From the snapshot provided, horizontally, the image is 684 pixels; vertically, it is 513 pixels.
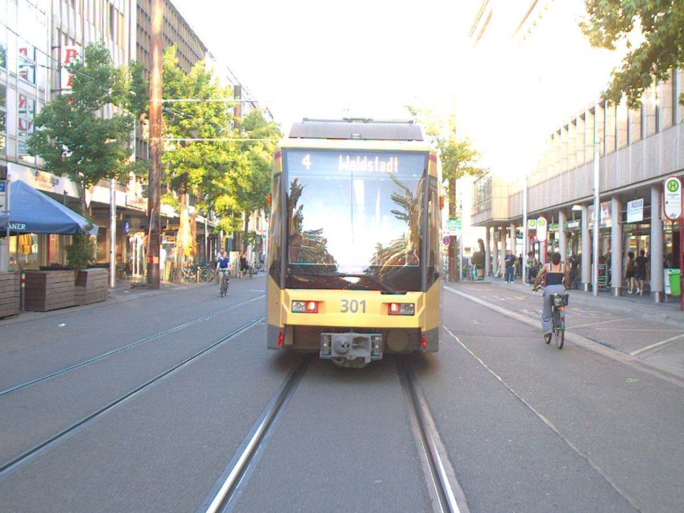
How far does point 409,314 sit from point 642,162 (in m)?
22.5

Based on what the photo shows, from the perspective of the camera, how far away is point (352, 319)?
36.8 feet

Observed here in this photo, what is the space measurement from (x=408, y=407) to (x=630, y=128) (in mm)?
26027

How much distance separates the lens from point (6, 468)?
22.6 feet

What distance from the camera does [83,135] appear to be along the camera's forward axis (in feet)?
99.4

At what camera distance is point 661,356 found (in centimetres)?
1550

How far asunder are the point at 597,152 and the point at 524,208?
1549 centimetres

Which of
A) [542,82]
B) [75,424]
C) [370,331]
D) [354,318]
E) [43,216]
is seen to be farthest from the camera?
[542,82]

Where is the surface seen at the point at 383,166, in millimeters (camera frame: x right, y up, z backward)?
(533, 1108, -12044)

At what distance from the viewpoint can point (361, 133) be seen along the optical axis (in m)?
12.4

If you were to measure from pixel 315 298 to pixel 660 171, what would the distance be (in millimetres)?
21378

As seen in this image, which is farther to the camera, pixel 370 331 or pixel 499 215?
pixel 499 215

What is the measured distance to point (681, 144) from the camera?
90.3 feet

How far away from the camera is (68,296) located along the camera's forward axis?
85.2 feet

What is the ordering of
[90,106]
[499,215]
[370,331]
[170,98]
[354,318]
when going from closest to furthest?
[354,318], [370,331], [90,106], [170,98], [499,215]

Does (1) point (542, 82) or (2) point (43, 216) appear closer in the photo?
(2) point (43, 216)

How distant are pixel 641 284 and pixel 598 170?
507cm

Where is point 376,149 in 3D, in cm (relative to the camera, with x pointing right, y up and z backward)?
(45, 131, -1196)

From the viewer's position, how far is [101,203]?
130 ft

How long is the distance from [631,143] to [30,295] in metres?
20.8

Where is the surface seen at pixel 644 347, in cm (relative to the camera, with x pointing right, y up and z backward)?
(555, -159, -1684)

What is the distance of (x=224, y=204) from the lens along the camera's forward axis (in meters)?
58.7

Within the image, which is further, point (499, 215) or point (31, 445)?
point (499, 215)
